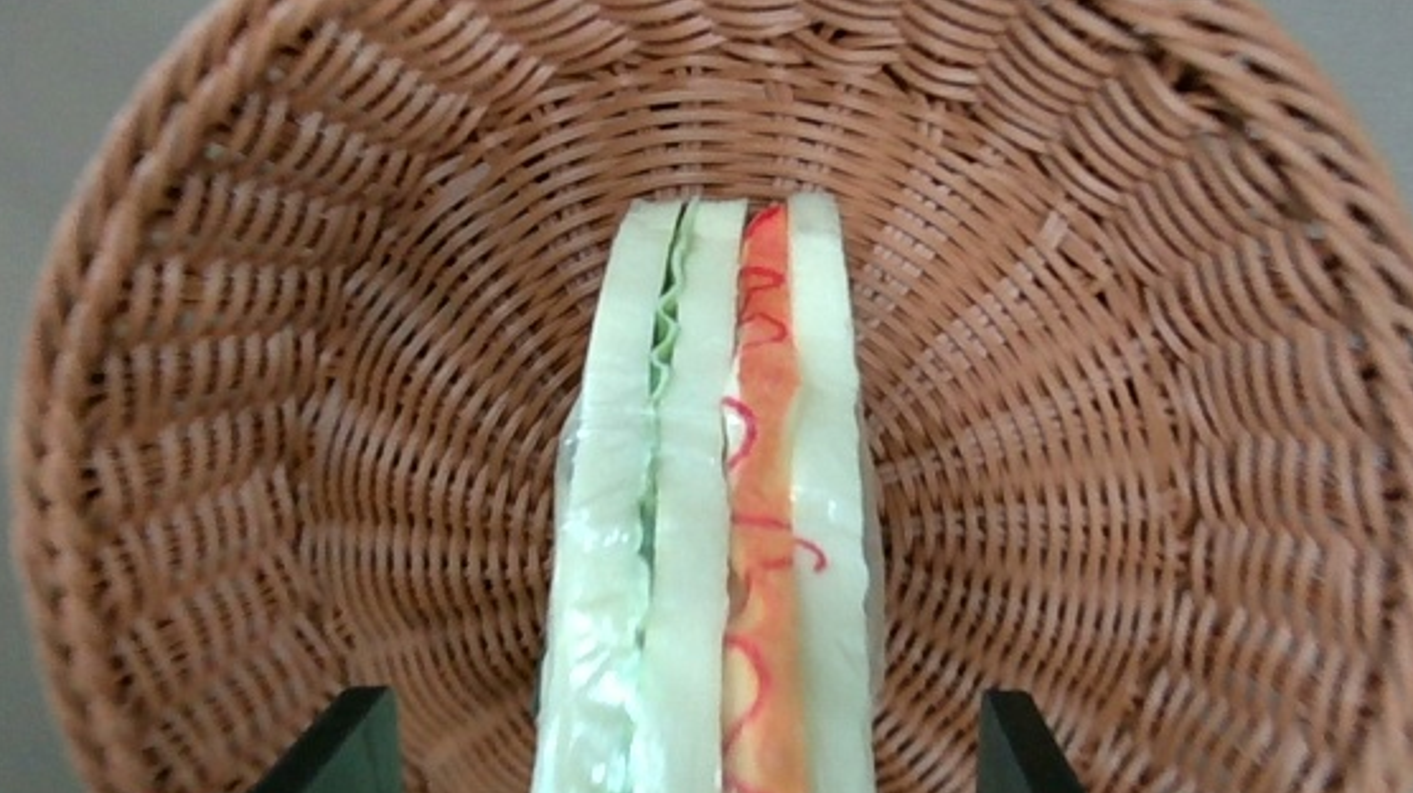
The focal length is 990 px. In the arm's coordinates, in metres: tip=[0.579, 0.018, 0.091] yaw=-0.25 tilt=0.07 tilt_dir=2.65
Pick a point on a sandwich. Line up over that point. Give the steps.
Sandwich: pixel (715, 578)
Where the gripper would land: (696, 705)
Gap right in the picture ≈ 0.004 m
Gap up in the picture ≈ 0.024 m
Picture right, in the arm's axes = (cos(yaw), sin(yaw)) = (cos(-0.25), sin(-0.25)) = (0.969, -0.247)
Picture up, in the arm's axes = (-sin(yaw), cos(yaw)) = (0.247, 0.969)
Move = gap right × picture right + gap up × picture up = 0.004 × (0.969, -0.247) + 0.024 × (0.247, 0.969) = (0.010, 0.022) m
Goal = tip + move = (0.579, 0.018) + (0.010, 0.022) = (0.589, 0.040) m
Distance to move = √(0.010² + 0.022²) = 0.024 m
Lined up before the move (within 0.02 m)? 0.024 ≥ 0.02, so no
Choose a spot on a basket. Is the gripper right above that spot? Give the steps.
Basket: pixel (1167, 275)
Where the gripper would land: (696, 705)
Gap right in the picture ≈ 0.097 m
Gap up in the picture ≈ 0.067 m
Picture right, in the arm's axes = (cos(yaw), sin(yaw)) = (cos(-0.25), sin(-0.25)) = (0.969, -0.247)
Picture up, in the arm's axes = (-sin(yaw), cos(yaw)) = (0.247, 0.969)
Move = gap right × picture right + gap up × picture up = 0.097 × (0.969, -0.247) + 0.067 × (0.247, 0.969) = (0.111, 0.041) m
Goal = tip + move = (0.579, 0.018) + (0.111, 0.041) = (0.690, 0.059) m
Distance to move = √(0.111² + 0.041²) = 0.118 m
Lined up (within 0.02 m)? 0.118 ≥ 0.02, so no
